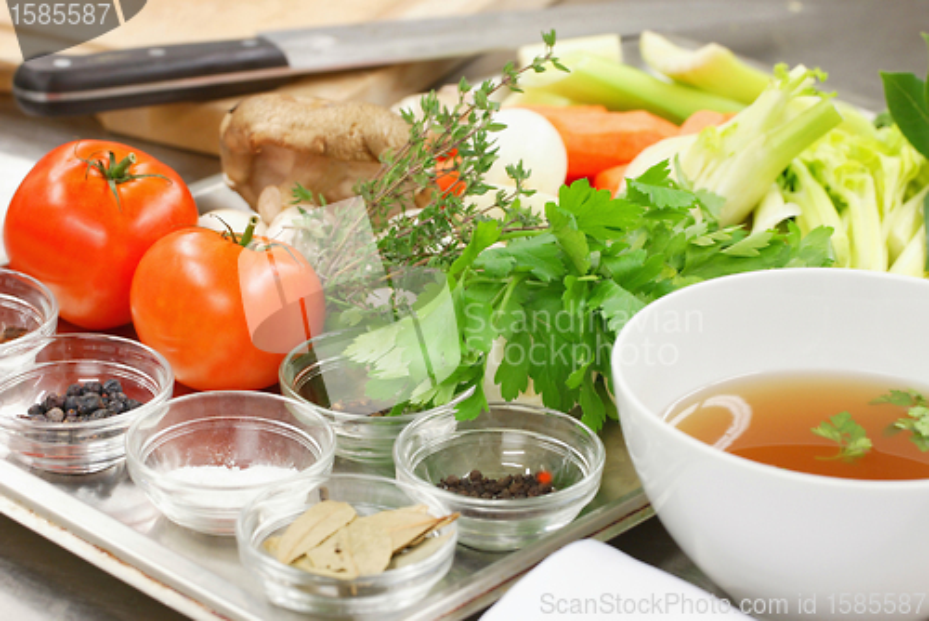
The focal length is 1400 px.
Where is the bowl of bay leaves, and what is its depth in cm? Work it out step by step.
Position in the image: (346, 545)
Opposite edges: (238, 541), (454, 549)
Size in pixels = √((454 - 238)² + (549 - 541)²) = 216 px
Physical size ≈ 6.7 cm
Depth = focal length · physical size / size in pixels = 1400 · 6.7 / 216 = 43.4 cm
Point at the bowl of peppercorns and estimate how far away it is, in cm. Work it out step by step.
Position in the image: (502, 471)
Opposite edges: (394, 462), (599, 478)
Size in pixels = √((599 - 394)² + (478 - 462)²) = 206 px
Physical size ≈ 7.2 cm
Depth = focal length · physical size / size in pixels = 1400 · 7.2 / 206 = 48.9 cm
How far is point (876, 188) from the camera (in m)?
0.698
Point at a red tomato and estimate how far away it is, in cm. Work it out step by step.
Position in the image: (223, 307)
Opposite edges: (132, 294), (322, 322)
Size in pixels = √((322 - 132)² + (322 - 294)²) = 192 px
Physical size ≈ 7.4 cm
Depth = focal length · physical size / size in pixels = 1400 · 7.4 / 192 = 54.0 cm
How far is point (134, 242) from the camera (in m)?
0.570
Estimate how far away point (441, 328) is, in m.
0.487
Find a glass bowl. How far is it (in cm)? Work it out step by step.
Position in the image: (329, 588)
Opposite edges: (236, 532), (450, 566)
Size in pixels = √((450 - 236)² + (566 - 532)²) = 217 px
Physical size ≈ 6.7 cm
Depth = focal length · physical size / size in pixels = 1400 · 6.7 / 217 = 43.2 cm
